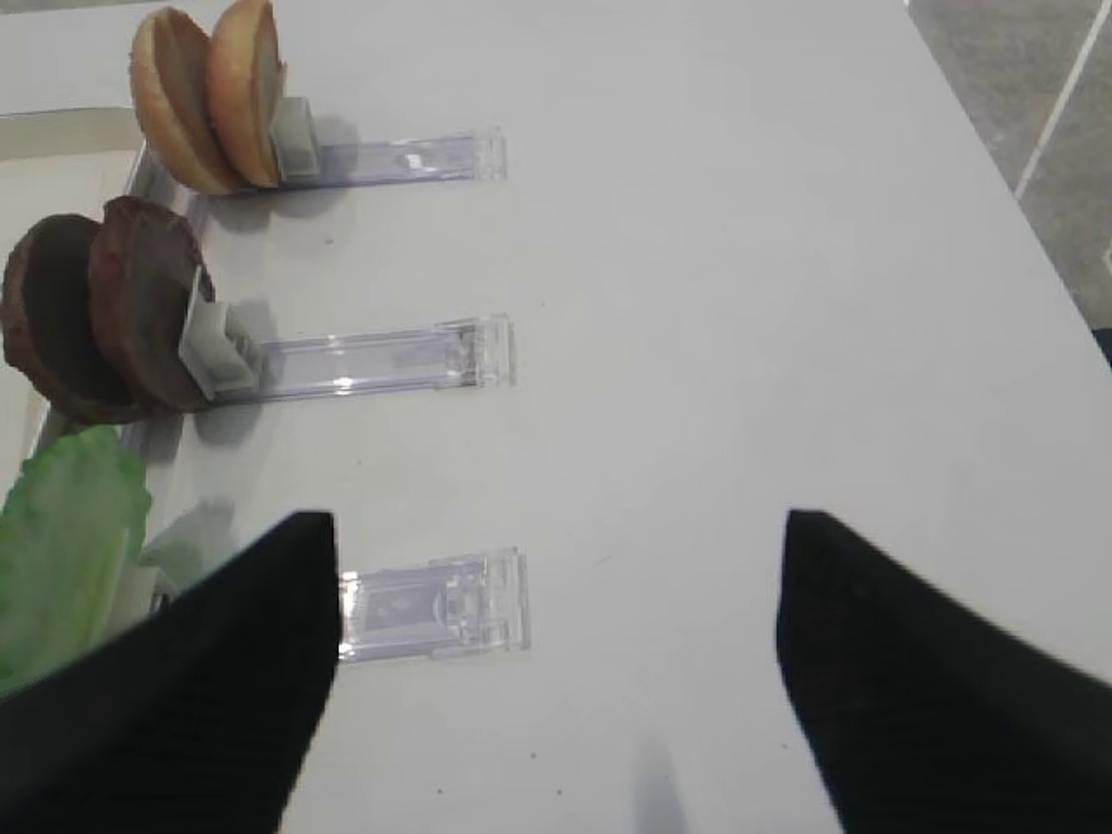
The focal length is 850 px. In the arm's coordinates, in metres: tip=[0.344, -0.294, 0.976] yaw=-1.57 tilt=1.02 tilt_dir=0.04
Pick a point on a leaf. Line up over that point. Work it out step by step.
Leaf: at (70, 546)
Where the gripper would land: (591, 823)
Gap right in the picture ~ -0.168 m
Gap up in the picture ~ 0.072 m
Picture right, in the arm's axes = (cos(yaw), sin(yaw)) = (cos(-1.57), sin(-1.57)) = (0.001, -1.000)
Picture up, in the arm's axes = (-sin(yaw), cos(yaw)) = (1.000, 0.001)
Move = gap right * picture right + gap up * picture up = -0.168 * (0.001, -1.000) + 0.072 * (1.000, 0.001) = (0.072, 0.168) m
New position = tip + move = (0.344, -0.294) + (0.072, 0.168) = (0.416, -0.126) m
Length of the move = sqrt(0.072**2 + 0.168**2) = 0.183 m
Lined up to begin with (within 0.02 m)? 0.183 >= 0.02, so no
